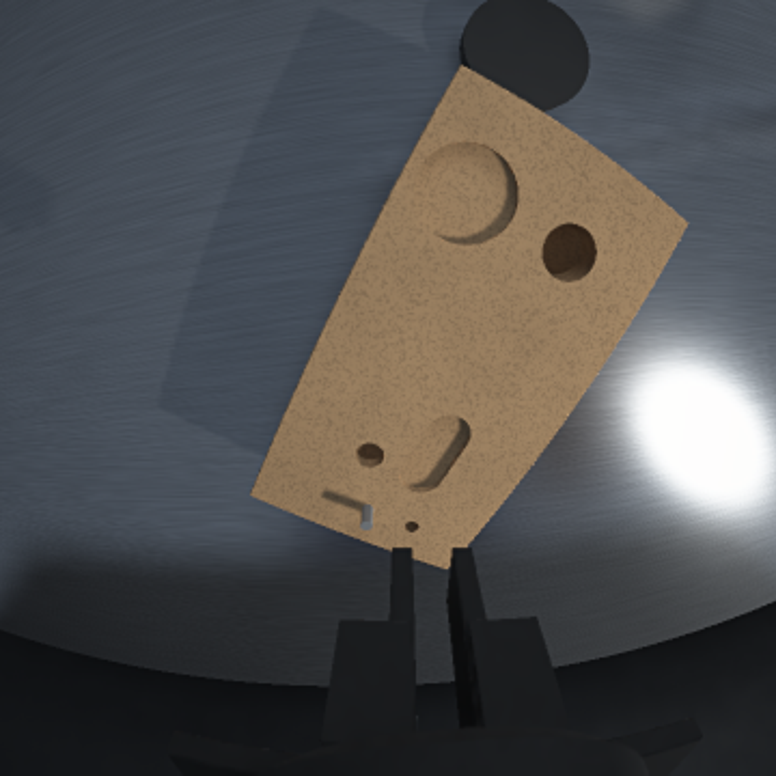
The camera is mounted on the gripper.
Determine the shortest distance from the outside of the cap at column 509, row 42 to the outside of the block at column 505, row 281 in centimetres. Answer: around 0.4 centimeters
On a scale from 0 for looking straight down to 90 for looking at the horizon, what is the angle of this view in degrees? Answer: around 25 degrees
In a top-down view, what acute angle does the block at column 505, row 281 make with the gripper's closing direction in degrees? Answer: around 63 degrees
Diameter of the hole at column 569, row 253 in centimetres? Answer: around 2.4 centimeters
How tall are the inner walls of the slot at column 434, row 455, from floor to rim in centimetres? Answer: around 0.4 centimeters
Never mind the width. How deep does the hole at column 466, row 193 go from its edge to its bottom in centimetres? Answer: around 0.3 centimeters
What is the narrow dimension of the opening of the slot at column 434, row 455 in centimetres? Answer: around 2.1 centimeters
